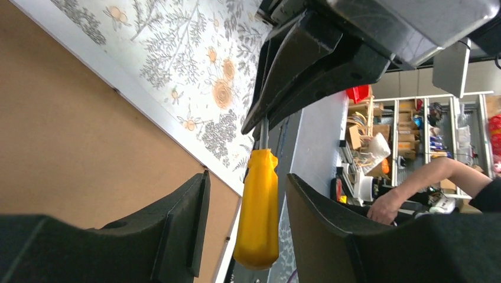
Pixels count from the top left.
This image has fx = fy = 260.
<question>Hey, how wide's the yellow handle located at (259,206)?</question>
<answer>1.8 centimeters</answer>
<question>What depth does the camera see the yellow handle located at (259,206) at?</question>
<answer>12.0 centimeters</answer>
